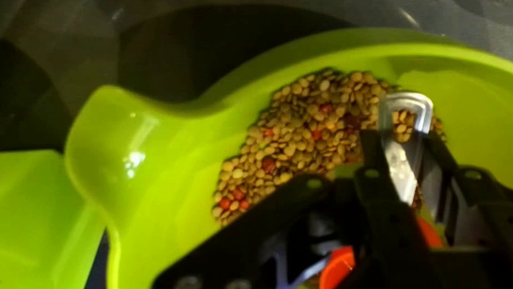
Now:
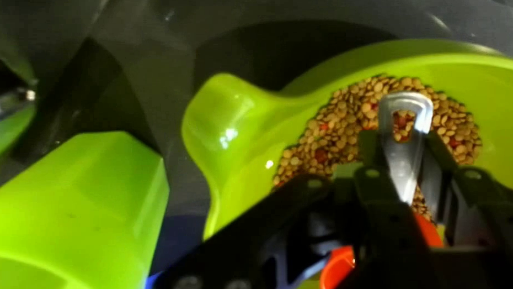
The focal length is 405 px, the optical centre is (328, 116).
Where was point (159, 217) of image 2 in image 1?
[90, 254]
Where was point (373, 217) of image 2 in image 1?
on the gripper
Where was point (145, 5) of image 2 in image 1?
[74, 7]
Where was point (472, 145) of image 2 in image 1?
hidden
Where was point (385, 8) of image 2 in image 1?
[353, 17]
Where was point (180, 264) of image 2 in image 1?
on the gripper
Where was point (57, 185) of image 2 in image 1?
out of view
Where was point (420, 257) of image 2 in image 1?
on the gripper
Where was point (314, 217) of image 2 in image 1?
on the gripper
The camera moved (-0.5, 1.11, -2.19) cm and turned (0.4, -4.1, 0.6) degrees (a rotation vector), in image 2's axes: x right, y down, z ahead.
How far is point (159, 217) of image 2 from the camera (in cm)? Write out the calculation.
In image 1: (90, 254)
Lens distortion: small
Without the rotation = (90, 254) rotated by (-0.4, 4.1, -0.6) degrees = (128, 254)
Disparity in y = 254 - 217 = 37 px
Pixels from centre = 254 - 116 = 138 px
Depth = (focal length · move down - pixels from centre · move ahead) / disparity = (405 · 1.11 - 138 · (-2.19)) / 37 = (449.55 - (-302.22)) / 37 = 751.77 / 37 = 20.3 cm
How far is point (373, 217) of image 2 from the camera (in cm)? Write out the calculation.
In image 1: it moves with the camera, so can't triangulate
Depth by eye ≈ 9.7 cm
